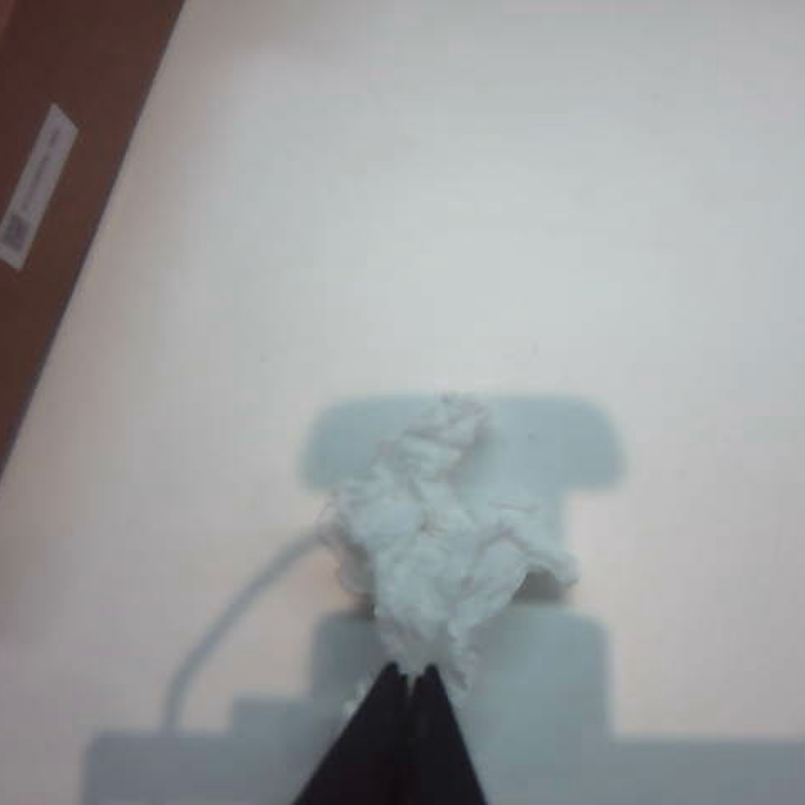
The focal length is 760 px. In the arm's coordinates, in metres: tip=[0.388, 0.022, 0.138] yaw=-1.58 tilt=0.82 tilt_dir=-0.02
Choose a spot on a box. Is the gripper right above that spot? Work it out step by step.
Box: at (47, 79)
Going straight down, the gripper lands at: (446, 656)
Error right in the image ≈ -0.102 m
Error up in the image ≈ 0.136 m
Image right, in the arm's axes = (cos(yaw), sin(yaw)) = (cos(-1.58), sin(-1.58)) = (-0.009, -1.000)
Image up, in the arm's axes = (-sin(yaw), cos(yaw)) = (1.000, -0.009)
Move = error right * image right + error up * image up = -0.102 * (-0.009, -1.000) + 0.136 * (1.000, -0.009) = (0.137, 0.101) m
New position = tip + move = (0.388, 0.022) + (0.137, 0.101) = (0.525, 0.123) m
Length of the move = sqrt(0.137^2 + 0.101^2) = 0.170 m
Lined up (within 0.02 m)? 0.170 >= 0.02, so no
